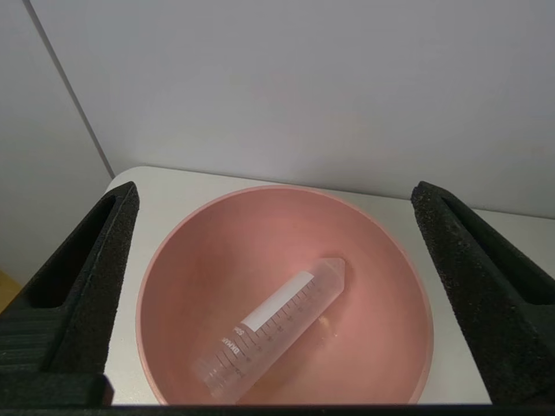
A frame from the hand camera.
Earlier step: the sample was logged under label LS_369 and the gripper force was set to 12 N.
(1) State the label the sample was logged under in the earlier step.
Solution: The sample was logged under label LS_369.
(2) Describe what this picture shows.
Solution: A clear plastic tube with printed markings lies in a round pink bowl on a white surface, with dark gripper fingers on either side.
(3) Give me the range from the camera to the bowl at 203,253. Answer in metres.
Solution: 0.242
